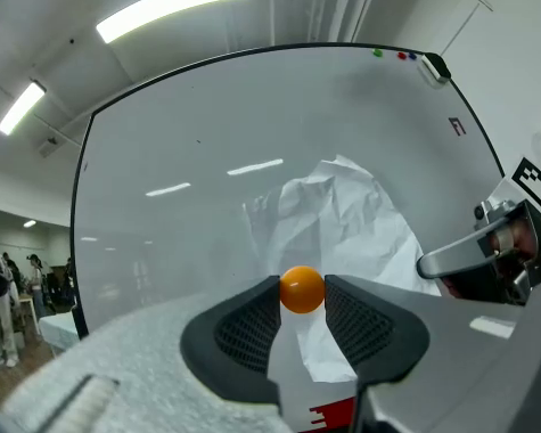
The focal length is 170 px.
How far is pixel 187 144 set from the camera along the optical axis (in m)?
0.31

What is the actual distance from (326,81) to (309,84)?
4.3 centimetres

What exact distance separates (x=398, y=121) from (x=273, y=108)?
0.27 metres

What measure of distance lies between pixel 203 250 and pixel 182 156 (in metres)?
0.18

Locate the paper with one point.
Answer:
[338,223]

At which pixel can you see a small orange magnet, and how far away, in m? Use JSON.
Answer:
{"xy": [301, 287], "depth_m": 0.106}

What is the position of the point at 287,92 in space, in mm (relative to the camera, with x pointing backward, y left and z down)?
(-305, -28, -259)

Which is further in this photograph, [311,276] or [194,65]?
[194,65]

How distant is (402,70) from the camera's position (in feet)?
0.93

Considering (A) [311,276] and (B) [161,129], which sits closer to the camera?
(A) [311,276]

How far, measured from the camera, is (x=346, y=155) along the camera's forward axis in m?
0.27

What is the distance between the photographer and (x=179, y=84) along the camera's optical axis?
0.35 m

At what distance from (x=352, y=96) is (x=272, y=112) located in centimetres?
18.1

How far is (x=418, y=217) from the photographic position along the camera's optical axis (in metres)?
0.24

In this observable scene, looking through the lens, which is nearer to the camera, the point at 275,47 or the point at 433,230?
the point at 433,230

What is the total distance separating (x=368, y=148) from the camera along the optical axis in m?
0.27

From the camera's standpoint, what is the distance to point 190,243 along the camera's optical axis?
284 millimetres

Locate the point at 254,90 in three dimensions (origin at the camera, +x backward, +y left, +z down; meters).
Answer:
(-0.315, 0.044, -0.267)

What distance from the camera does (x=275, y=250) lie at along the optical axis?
259 millimetres
